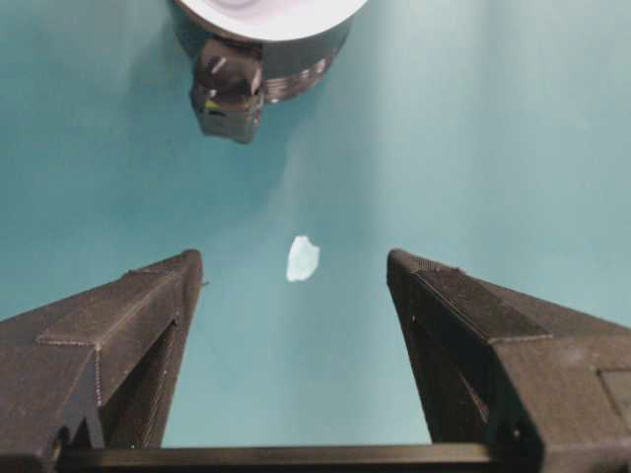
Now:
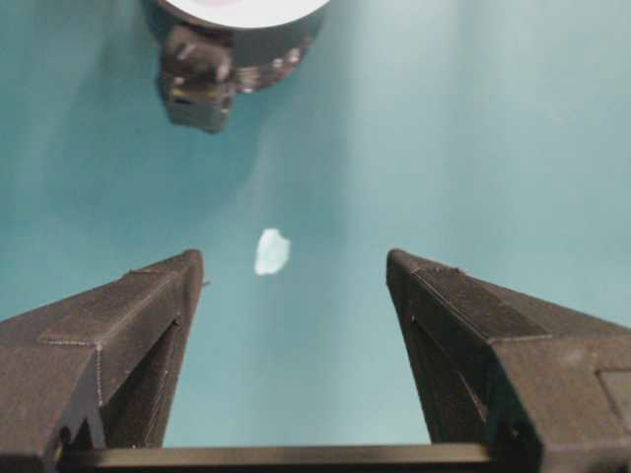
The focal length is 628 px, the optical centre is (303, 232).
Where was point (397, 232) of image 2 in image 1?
[425, 237]
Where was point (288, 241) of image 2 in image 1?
[318, 248]
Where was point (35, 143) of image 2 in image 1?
[73, 155]
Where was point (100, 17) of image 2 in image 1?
[133, 32]
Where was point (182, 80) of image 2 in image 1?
[215, 92]
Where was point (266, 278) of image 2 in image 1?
[296, 284]
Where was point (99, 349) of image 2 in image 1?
on the gripper
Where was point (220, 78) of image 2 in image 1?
[252, 90]
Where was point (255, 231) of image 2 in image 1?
[286, 238]
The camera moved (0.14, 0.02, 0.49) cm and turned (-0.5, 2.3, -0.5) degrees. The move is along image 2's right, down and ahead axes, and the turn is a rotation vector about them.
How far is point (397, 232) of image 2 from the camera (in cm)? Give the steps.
Match in image 1: (425, 237)
Lens distortion: small
Without the rotation = (425, 237) rotated by (0.5, -2.3, 0.5) degrees = (399, 232)
Disparity in x = 399 - 397 = 2 px, too small to triangulate
Estimated depth ≈ 25.5 cm
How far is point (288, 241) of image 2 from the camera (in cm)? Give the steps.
Match in image 1: (318, 248)
Lens distortion: small
Without the rotation = (318, 248) rotated by (0.5, -2.3, 0.5) degrees = (293, 243)
Disparity in x = 293 - 288 = 5 px, too small to triangulate
Estimated depth ≈ 25.1 cm
